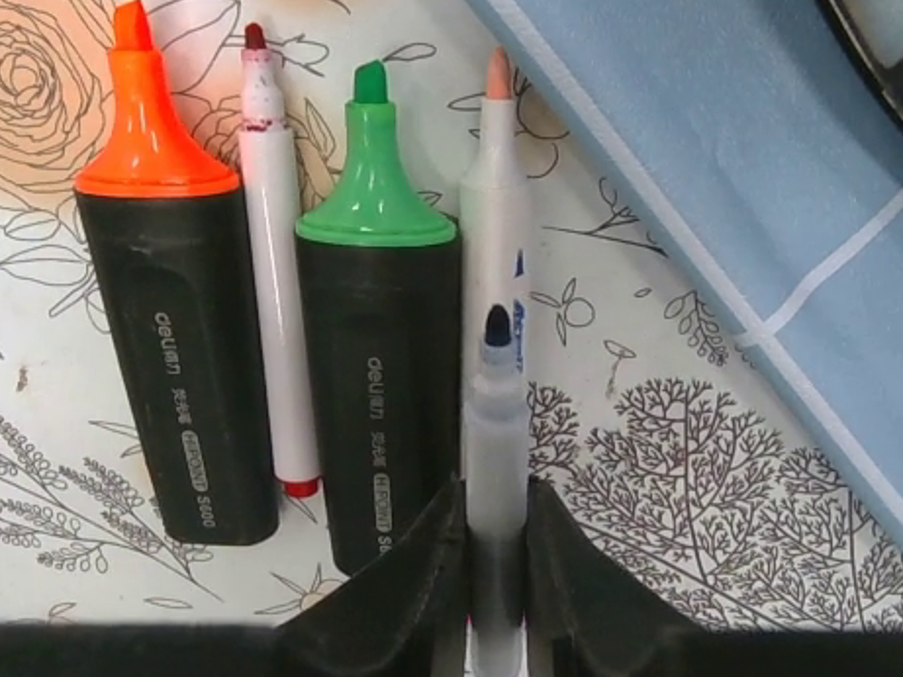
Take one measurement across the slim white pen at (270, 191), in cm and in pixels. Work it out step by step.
Physical span ~ 8.6 cm
Endpoints: (255, 23), (298, 495)
Apparent span = sqrt((298 - 255)**2 + (495 - 23)**2) = 474 px
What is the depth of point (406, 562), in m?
0.100
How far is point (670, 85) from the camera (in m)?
0.114
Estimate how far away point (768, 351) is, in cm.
12.8
